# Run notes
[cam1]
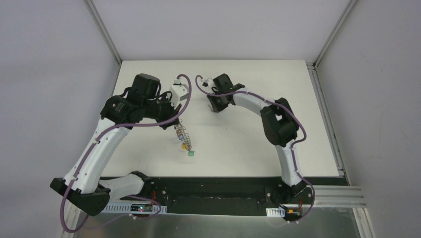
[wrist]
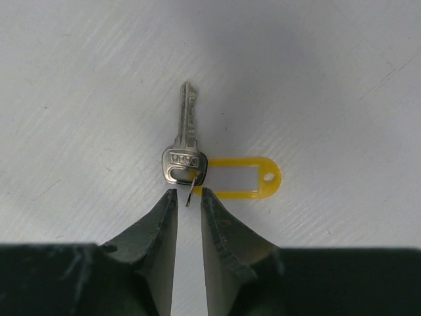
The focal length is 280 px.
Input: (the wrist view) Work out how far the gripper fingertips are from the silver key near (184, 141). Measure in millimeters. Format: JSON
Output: {"estimate_mm": 28}
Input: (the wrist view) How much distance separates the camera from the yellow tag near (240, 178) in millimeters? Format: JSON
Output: {"estimate_mm": 155}
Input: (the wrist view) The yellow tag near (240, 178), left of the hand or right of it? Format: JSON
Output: {"estimate": "right"}
